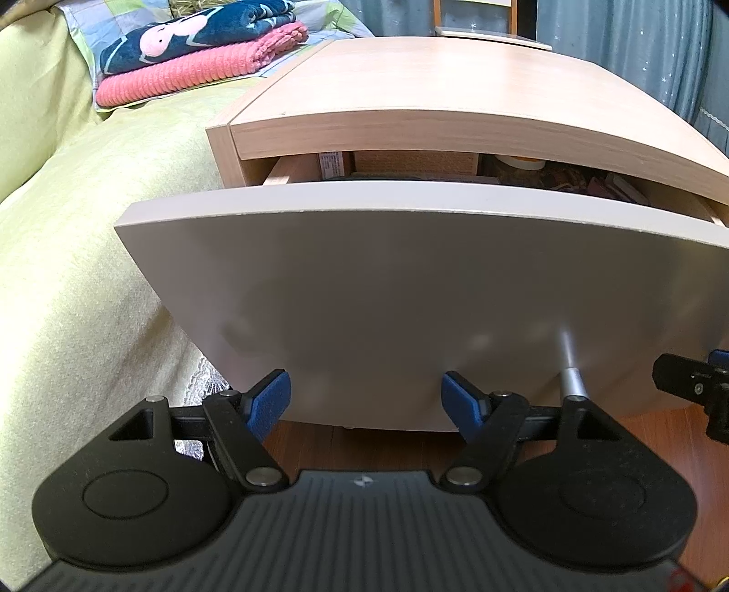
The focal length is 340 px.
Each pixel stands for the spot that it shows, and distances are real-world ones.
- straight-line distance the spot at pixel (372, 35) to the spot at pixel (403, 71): 1173 millimetres
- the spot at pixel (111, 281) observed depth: 250 millimetres
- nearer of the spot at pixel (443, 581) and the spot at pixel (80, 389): The spot at pixel (443, 581)
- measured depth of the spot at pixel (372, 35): 1000 millimetres
